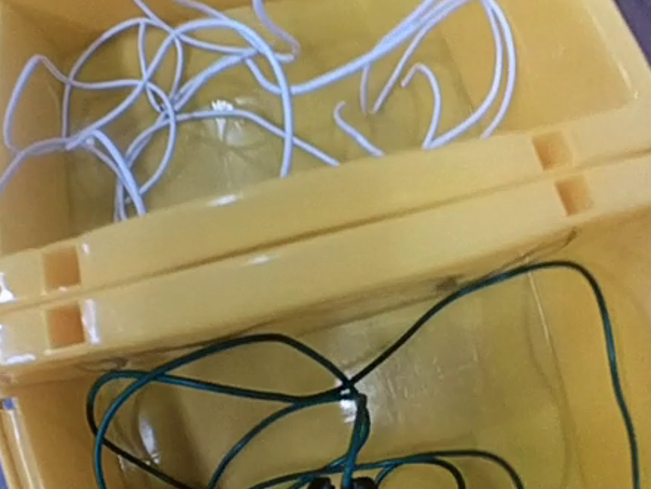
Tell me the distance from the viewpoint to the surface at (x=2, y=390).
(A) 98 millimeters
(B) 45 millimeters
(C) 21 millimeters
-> A
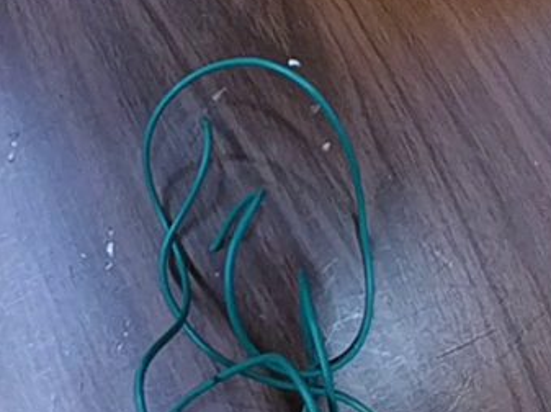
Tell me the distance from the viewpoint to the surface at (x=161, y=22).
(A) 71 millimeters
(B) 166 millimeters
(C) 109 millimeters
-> B
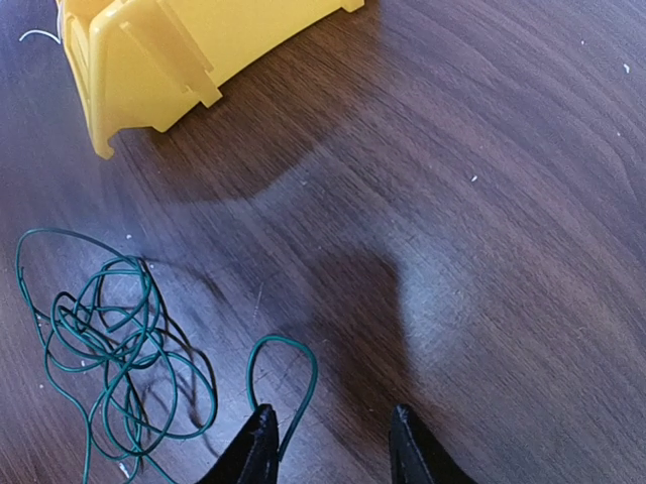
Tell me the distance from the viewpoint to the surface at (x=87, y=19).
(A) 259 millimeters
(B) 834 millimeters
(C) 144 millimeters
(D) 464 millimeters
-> C
